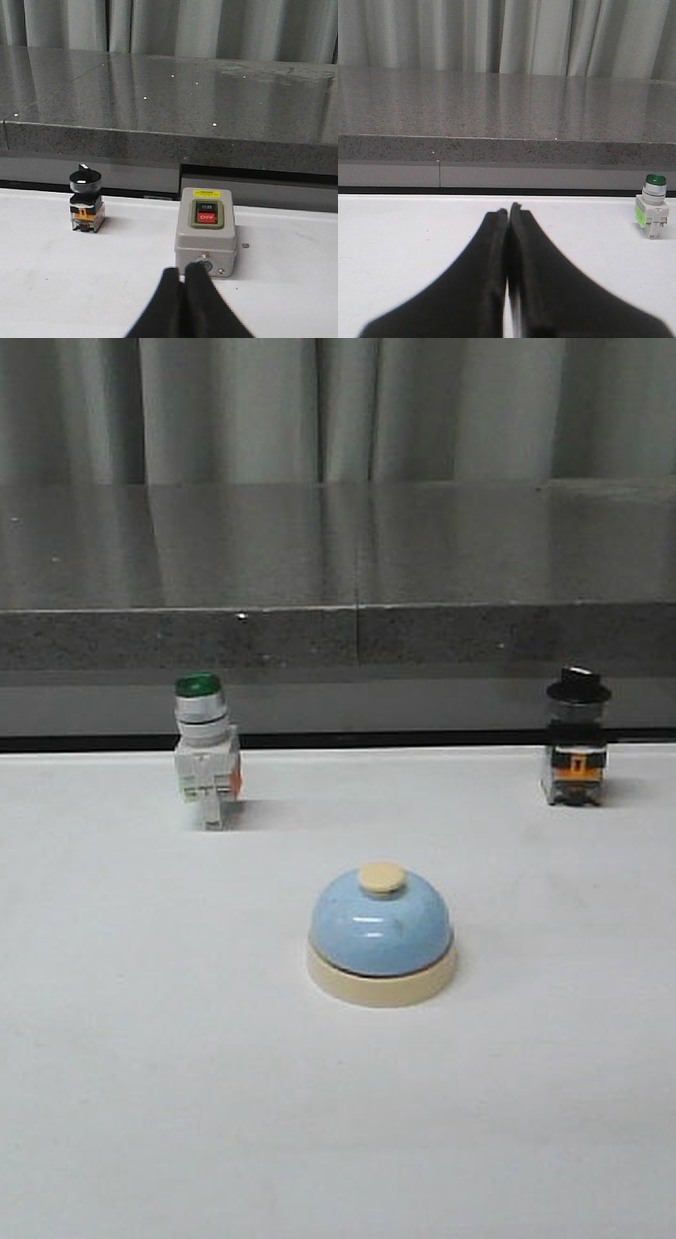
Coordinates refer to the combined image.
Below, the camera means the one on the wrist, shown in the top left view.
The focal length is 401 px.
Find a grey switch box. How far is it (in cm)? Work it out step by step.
Position in the image: (206, 232)
Opposite edges: (177, 230), (237, 234)
Apparent size = sqrt((237 - 177)^2 + (234 - 230)^2) = 60 px
True size ≈ 5.8 cm
Distance = focal length * true size / apparent size = 401 * 5.8 / 60 = 38.8 cm
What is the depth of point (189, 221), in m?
0.40
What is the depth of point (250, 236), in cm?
47.0
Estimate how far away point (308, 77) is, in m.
0.86
